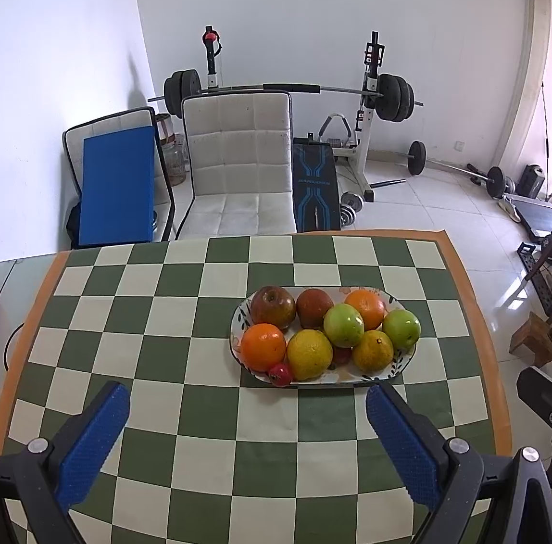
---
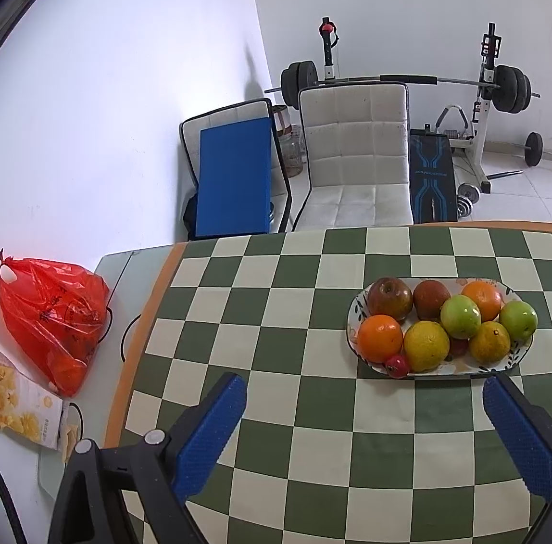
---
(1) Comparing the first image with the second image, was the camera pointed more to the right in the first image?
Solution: Yes.
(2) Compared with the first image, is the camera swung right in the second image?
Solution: No.
